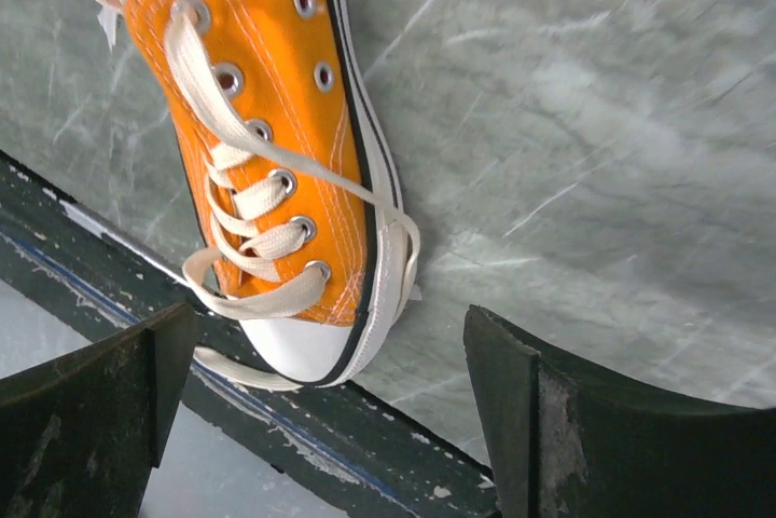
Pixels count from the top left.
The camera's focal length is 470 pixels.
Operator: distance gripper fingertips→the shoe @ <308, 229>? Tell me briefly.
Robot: 2.9 centimetres in a straight line.
